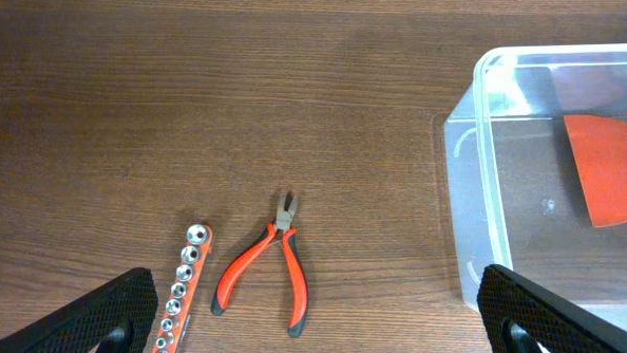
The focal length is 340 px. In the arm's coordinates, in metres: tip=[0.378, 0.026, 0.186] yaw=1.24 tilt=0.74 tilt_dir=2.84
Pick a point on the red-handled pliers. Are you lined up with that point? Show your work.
Red-handled pliers: at (280, 225)
Spot straight below the gripper: (323, 271)
Gap right in the picture ≈ -0.036 m
Gap up in the picture ≈ 0.036 m
Picture right, in the arm's axes = (cos(yaw), sin(yaw)) = (cos(1.24), sin(1.24)) = (0.325, 0.946)
Picture up, in the arm's axes = (-sin(yaw), cos(yaw)) = (-0.946, 0.325)
Move = gap right × picture right + gap up × picture up = -0.036 × (0.325, 0.946) + 0.036 × (-0.946, 0.325) = (-0.046, -0.022) m
Target = tip + move = (0.378, 0.026) + (-0.046, -0.022) = (0.332, 0.004) m
Length of the move = √((-0.046)² + (-0.022)²) = 0.051 m
Lined up (within 0.02 m)? 0.051 ≥ 0.02, so no
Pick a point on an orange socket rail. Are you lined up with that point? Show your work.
Orange socket rail: at (174, 322)
Spot straight below the gripper: (323, 271)
Gap right in the picture ≈ -0.113 m
Gap up in the picture ≈ -0.039 m
Picture right, in the arm's axes = (cos(yaw), sin(yaw)) = (cos(1.24), sin(1.24)) = (0.325, 0.946)
Picture up, in the arm's axes = (-sin(yaw), cos(yaw)) = (-0.946, 0.325)
Move = gap right × picture right + gap up × picture up = -0.113 × (0.325, 0.946) + (-0.039) × (-0.946, 0.325) = (0.000, -0.120) m
Target = tip + move = (0.378, 0.026) + (0.000, -0.120) = (0.378, -0.094) m
Length of the move = √(0.000² + (-0.120)²) = 0.120 m
Lined up (within 0.02 m)? 0.120 ≥ 0.02, so no
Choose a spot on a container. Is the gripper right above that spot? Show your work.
Container: at (521, 221)
Spot straight below the gripper: (323, 271)
Gap right in the picture ≈ 0.168 m
Gap up in the picture ≈ 0.042 m
Picture right, in the arm's axes = (cos(yaw), sin(yaw)) = (cos(1.24), sin(1.24)) = (0.325, 0.946)
Picture up, in the arm's axes = (-sin(yaw), cos(yaw)) = (-0.946, 0.325)
Move = gap right × picture right + gap up × picture up = 0.168 × (0.325, 0.946) + 0.042 × (-0.946, 0.325) = (0.015, 0.173) m
Target = tip + move = (0.378, 0.026) + (0.015, 0.173) = (0.393, 0.199) m
Length of the move = √(0.015² + 0.173²) = 0.174 m
Lined up (within 0.02 m)? 0.174 ≥ 0.02, so no
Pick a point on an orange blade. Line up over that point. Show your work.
Orange blade: at (620, 194)
Spot straight below the gripper: (323, 271)
Gap right in the picture ≈ 0.247 m
Gap up in the picture ≈ 0.064 m
Picture right, in the arm's axes = (cos(yaw), sin(yaw)) = (cos(1.24), sin(1.24)) = (0.325, 0.946)
Picture up, in the arm's axes = (-sin(yaw), cos(yaw)) = (-0.946, 0.325)
Move = gap right × picture right + gap up × picture up = 0.247 × (0.325, 0.946) + 0.064 × (-0.946, 0.325) = (0.020, 0.254) m
Target = tip + move = (0.378, 0.026) + (0.020, 0.254) = (0.398, 0.280) m
Length of the move = √(0.020² + 0.254²) = 0.255 m
Lined up to begin with (within 0.02 m)? 0.255 ≥ 0.02, so no
